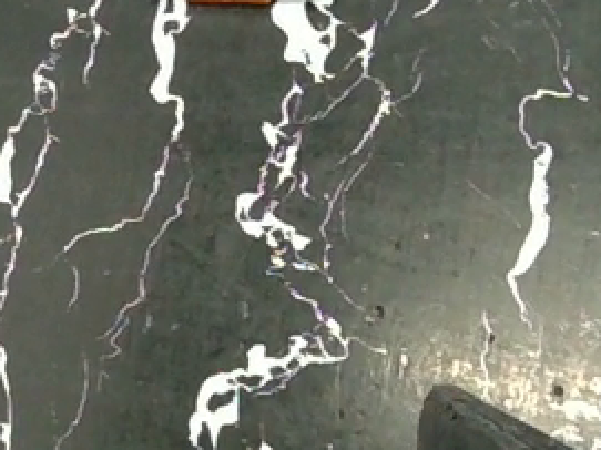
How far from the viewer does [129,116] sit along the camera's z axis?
37.1cm

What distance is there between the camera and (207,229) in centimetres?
35.7

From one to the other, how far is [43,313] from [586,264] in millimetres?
193

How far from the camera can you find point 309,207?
0.356m

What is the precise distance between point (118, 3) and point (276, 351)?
155 millimetres

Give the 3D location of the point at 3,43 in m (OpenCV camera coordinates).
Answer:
(-0.122, -0.075, 0.385)

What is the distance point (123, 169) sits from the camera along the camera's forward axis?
36.6 cm

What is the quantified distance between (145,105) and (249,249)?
0.072m

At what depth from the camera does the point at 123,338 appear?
0.348 meters

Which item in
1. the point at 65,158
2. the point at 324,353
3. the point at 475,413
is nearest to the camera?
the point at 475,413

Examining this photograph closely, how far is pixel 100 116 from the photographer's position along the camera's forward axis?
1.222ft

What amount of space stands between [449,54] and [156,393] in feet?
0.536

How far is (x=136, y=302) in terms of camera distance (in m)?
0.351

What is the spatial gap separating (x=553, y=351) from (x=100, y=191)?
17.2cm

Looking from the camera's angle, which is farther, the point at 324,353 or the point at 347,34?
the point at 347,34

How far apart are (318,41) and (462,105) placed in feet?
0.193

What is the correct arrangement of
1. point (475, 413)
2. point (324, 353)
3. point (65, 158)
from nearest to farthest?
1. point (475, 413)
2. point (324, 353)
3. point (65, 158)

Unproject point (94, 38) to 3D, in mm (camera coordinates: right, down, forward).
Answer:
(-83, -75, 382)

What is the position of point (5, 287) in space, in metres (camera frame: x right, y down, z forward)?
(-0.113, 0.024, 0.357)

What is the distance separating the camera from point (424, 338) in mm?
340

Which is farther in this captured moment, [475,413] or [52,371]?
[52,371]

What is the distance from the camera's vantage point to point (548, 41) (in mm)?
366
